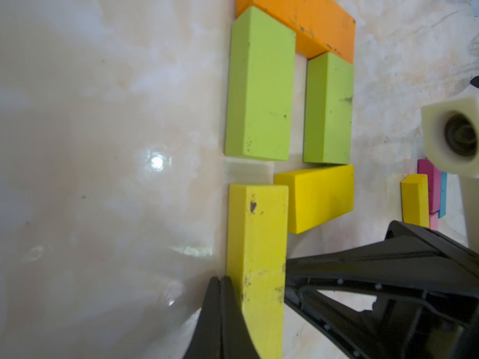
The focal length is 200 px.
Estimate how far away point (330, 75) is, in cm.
11.7
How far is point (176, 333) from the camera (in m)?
0.09
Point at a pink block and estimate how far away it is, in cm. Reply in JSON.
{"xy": [426, 168], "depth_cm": 24.0}
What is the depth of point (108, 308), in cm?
7.4
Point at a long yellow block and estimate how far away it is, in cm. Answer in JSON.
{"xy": [414, 185], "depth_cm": 21.0}
